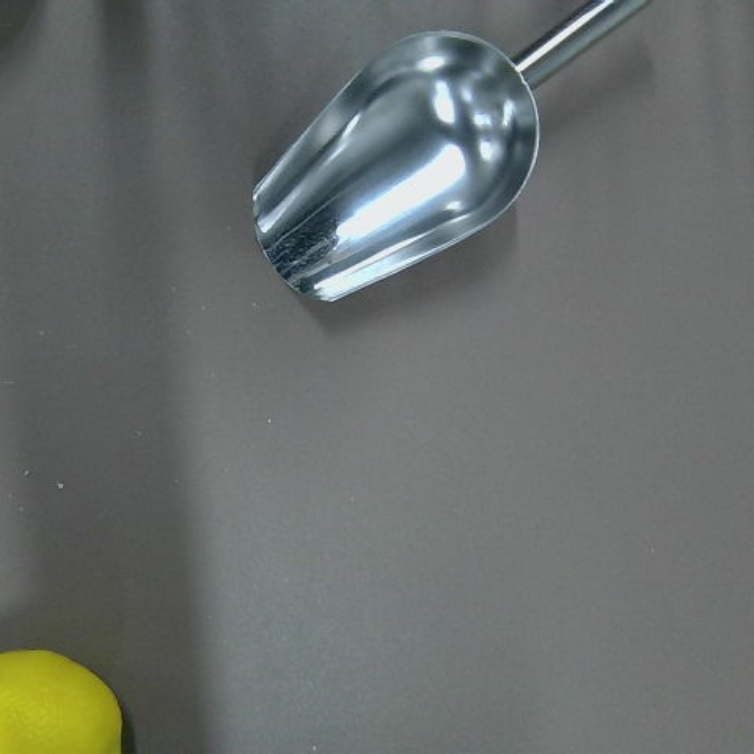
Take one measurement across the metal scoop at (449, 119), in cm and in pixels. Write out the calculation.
True size ≈ 9.6 cm
Edge pixels: (393, 47), (514, 202)
Apparent size = sqrt((514 - 393)^2 + (202 - 47)^2) = 197 px
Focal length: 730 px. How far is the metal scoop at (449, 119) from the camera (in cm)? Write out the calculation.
Depth = focal length * true size / apparent size = 730 * 9.6 / 197 = 35.6 cm
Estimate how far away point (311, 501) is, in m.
0.392
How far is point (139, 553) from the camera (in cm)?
39.3
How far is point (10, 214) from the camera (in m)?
0.389
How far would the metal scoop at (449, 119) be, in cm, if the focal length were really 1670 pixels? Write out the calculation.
Depth = focal length * true size / apparent size = 1670 * 9.6 / 197 = 81.4 cm
